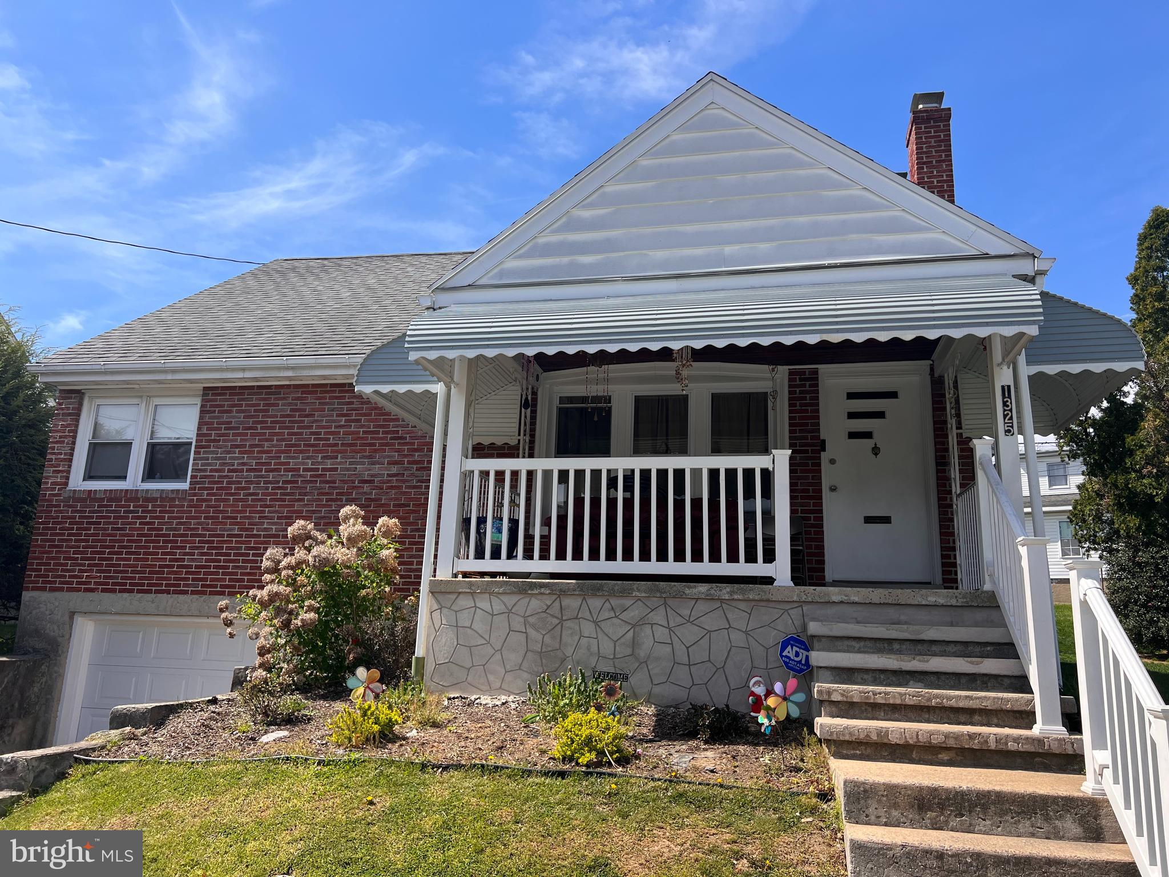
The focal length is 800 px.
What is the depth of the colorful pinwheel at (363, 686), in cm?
616.8
